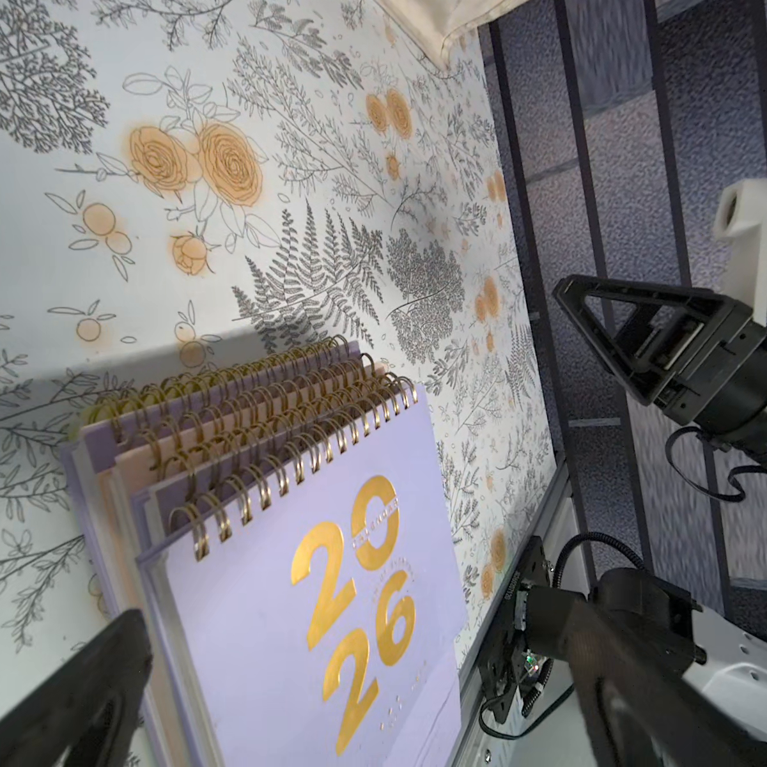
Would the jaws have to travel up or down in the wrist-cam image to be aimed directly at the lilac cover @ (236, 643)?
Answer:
down
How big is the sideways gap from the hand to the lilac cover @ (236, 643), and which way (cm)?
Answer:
left by 3.5 centimeters
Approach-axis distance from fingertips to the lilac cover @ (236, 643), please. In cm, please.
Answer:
1.7 centimeters
